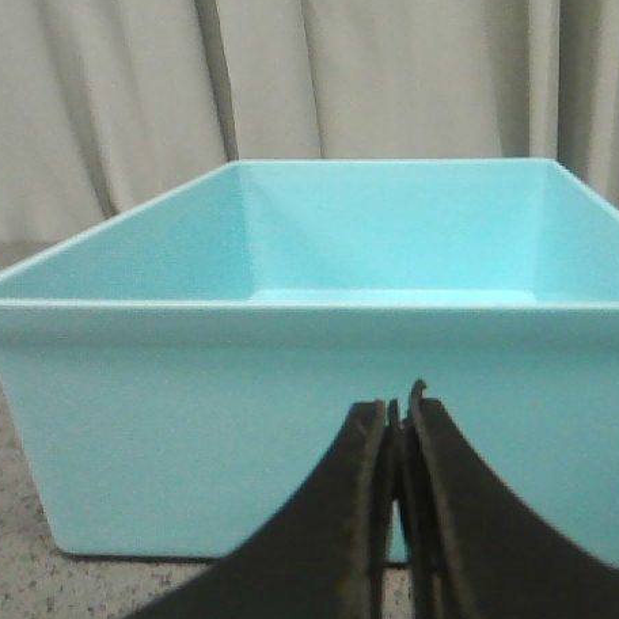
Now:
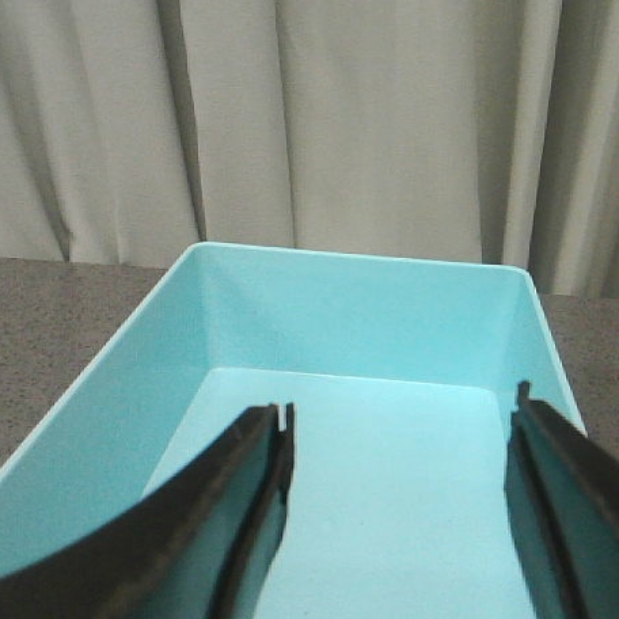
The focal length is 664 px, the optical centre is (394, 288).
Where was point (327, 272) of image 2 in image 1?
[361, 179]
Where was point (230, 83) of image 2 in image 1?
[259, 42]
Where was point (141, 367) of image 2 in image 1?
[191, 242]
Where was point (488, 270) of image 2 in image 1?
[515, 164]
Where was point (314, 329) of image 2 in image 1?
[351, 240]
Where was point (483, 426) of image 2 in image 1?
hidden
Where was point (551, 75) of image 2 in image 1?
[561, 10]
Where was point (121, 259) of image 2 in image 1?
hidden
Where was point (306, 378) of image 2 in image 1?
[347, 292]
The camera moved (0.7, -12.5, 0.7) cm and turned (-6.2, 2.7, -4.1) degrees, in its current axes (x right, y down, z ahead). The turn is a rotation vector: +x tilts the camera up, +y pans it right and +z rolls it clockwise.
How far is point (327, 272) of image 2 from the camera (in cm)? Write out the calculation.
In image 1: (361, 179)
Lens distortion: small
Without the rotation = (361, 179) rotated by (6.2, -2.7, 4.1) degrees = (339, 100)
Parallax in y = 100 - 272 = -172 px
Pixels from centre = 100 - 288 = -188 px
Depth = (focal length * move down - pixels from centre * move ahead) / parallax = (664 * (-12.5) - (-188) * 0.7) / (-172) = (-8300 - (-131.6)) / (-172) = -8168.4 / (-172) = 47.5 cm
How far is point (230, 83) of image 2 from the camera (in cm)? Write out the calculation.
In image 1: (259, 42)
Lens distortion: small
Without the rotation = (259, 42) rotated by (6.2, -2.7, 4.1) degrees = (240, -58)
Parallax in y = -58 - 83 = -141 px
Pixels from centre = -58 - 288 = -346 px
Depth = (focal length * move down - pixels from centre * move ahead) / parallax = (664 * (-12.5) - (-346) * 0.7) / (-141) = (-8300 - (-242.2)) / (-141) = -8057.8 / (-141) = 57.1 cm
